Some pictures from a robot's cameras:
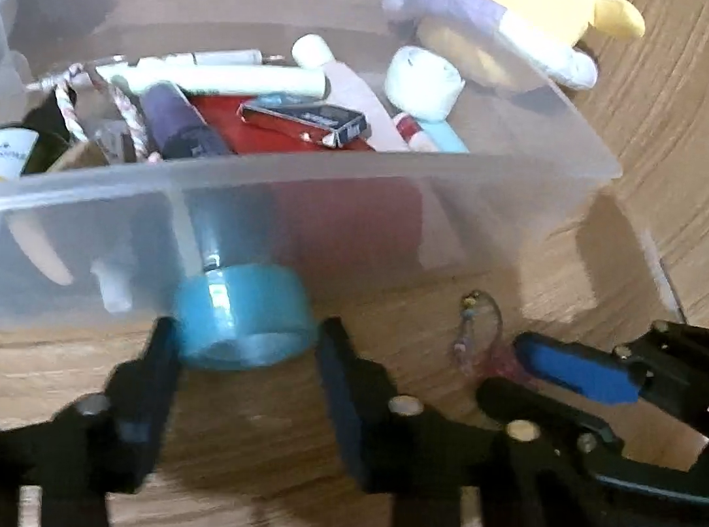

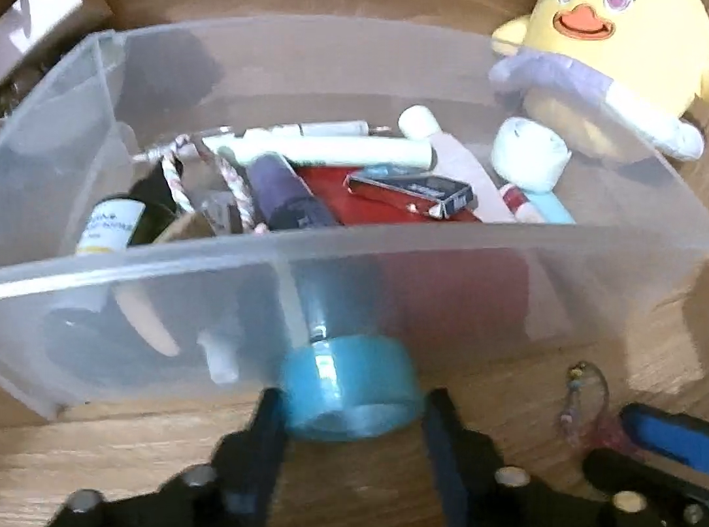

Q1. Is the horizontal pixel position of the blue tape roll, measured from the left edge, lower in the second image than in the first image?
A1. no

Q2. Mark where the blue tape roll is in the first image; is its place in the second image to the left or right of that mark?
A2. right

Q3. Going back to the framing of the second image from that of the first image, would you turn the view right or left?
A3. left

